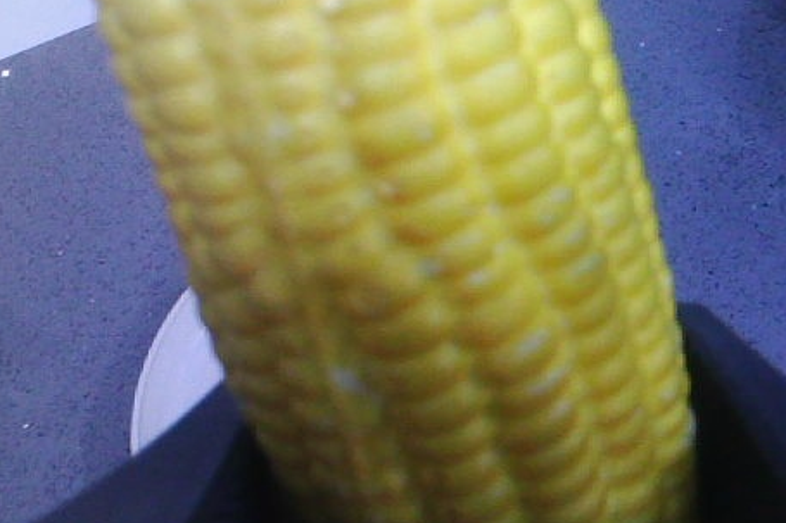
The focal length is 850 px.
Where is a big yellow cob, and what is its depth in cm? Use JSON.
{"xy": [354, 25], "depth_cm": 6.9}
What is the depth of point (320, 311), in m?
0.076
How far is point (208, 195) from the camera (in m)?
0.075
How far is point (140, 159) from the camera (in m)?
0.524
